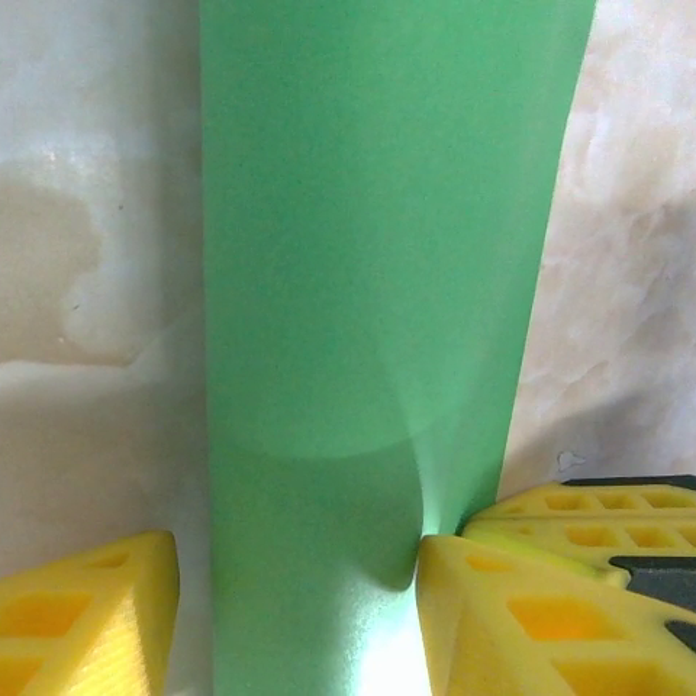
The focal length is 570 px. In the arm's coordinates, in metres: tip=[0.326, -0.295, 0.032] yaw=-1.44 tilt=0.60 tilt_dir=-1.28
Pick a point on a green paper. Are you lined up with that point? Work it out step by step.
Green paper: at (382, 134)
Going straight down, the gripper lands at: (298, 561)
Error right in the picture ≈ 0.011 m
Error up in the picture ≈ 0.066 m
Picture right, in the arm's axes = (cos(yaw), sin(yaw)) = (cos(-1.44), sin(-1.44)) = (0.130, -0.991)
Picture up, in the arm's axes = (-sin(yaw), cos(yaw)) = (0.991, 0.130)
Move = error right × picture right + error up × picture up = 0.011 × (0.130, -0.991) + 0.066 × (0.991, 0.130) = (0.067, -0.002) m
Target = tip + move = (0.326, -0.295) + (0.067, -0.002) = (0.393, -0.297) m
Length of the move = √(0.067² + (-0.002)²) = 0.067 m
Lined up (within 0.02 m)? 0.067 ≥ 0.02, so no
